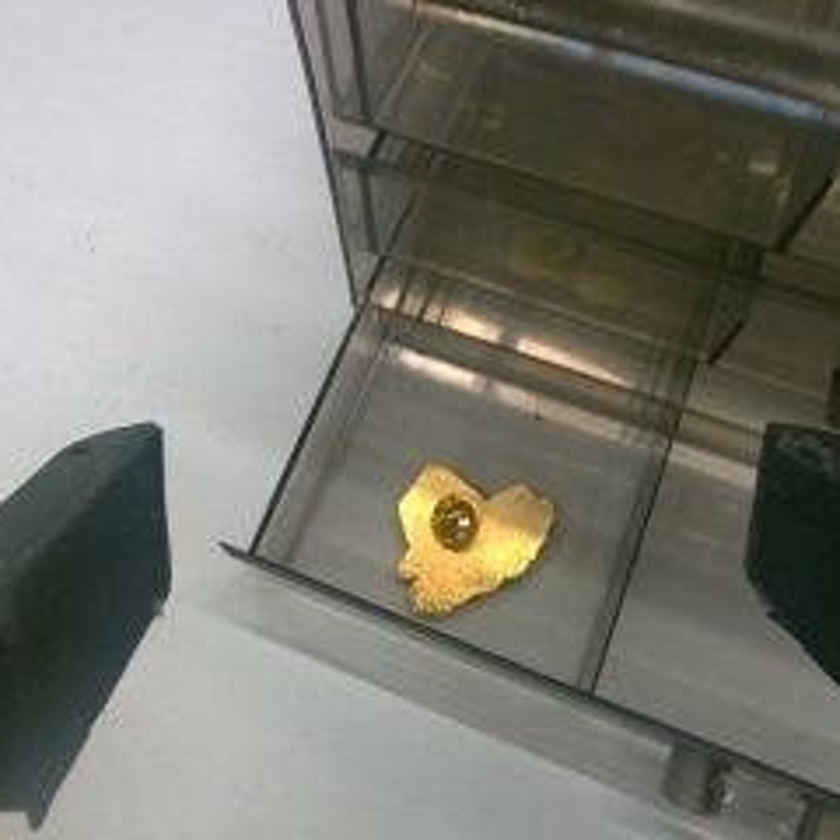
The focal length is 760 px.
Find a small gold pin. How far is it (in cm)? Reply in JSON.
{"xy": [474, 533], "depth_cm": 17.6}
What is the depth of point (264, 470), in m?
0.189
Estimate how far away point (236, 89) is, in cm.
23.4
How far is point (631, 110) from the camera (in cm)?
10.8
